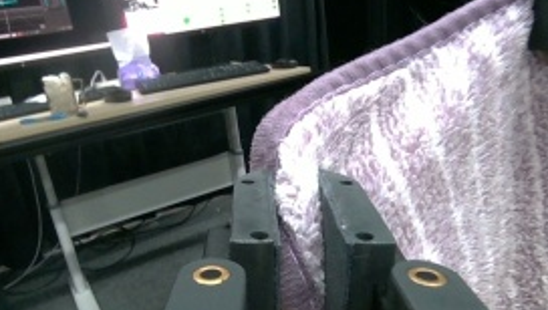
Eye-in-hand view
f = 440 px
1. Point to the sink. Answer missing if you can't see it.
missing
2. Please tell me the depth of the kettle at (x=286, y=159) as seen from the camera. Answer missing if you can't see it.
missing
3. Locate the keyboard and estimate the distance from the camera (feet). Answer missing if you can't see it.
(x=208, y=77), 4.7 ft
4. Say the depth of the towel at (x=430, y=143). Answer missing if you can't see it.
0.4 ft
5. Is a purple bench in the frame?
No
